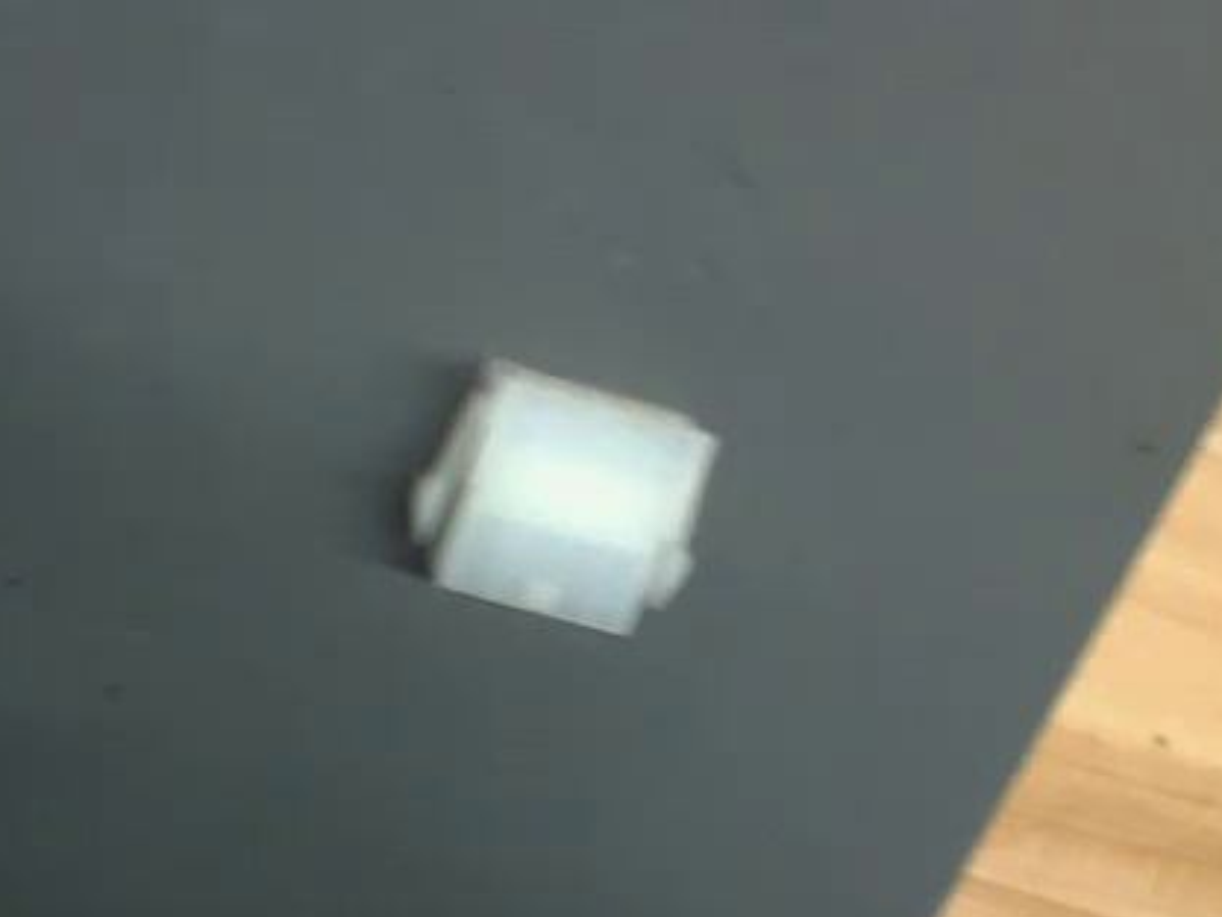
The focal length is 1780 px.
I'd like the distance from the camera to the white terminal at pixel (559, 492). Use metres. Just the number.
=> 0.194
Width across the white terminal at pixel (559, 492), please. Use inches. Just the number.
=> 1.1
